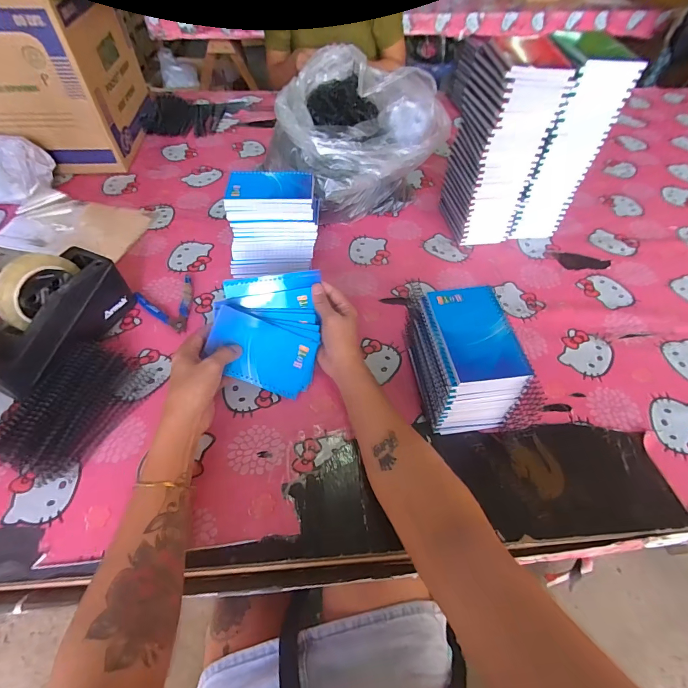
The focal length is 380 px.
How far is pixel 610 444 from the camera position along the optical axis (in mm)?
475

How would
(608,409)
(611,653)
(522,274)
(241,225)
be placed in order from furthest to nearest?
(611,653) → (522,274) → (241,225) → (608,409)

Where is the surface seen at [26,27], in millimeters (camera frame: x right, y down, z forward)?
(-538, -537, 642)

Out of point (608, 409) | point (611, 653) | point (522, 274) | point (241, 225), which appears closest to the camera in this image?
point (608, 409)

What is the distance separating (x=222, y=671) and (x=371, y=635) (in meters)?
0.193

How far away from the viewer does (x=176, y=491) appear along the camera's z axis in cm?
36.9

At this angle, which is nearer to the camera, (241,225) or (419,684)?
(419,684)

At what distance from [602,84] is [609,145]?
583 mm

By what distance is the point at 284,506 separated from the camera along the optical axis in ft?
1.385

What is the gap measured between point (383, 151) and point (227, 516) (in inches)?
23.88

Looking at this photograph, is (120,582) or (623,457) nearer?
(120,582)

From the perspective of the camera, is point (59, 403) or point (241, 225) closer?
point (59, 403)

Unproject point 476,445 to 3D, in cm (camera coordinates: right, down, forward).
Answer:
(16.5, 12.6, 47.2)

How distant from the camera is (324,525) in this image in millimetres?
411

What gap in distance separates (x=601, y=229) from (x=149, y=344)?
84.7cm

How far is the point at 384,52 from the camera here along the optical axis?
3.969 ft

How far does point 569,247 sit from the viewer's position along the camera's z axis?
0.713 m

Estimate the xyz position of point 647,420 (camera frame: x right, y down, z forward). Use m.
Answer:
(0.399, 0.100, 0.496)

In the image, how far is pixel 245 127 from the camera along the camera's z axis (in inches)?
38.56

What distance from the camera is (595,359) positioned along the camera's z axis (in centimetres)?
55.6

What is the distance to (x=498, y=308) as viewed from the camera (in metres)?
0.441

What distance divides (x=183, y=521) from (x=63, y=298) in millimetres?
334

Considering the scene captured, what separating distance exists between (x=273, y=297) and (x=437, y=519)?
33.4cm
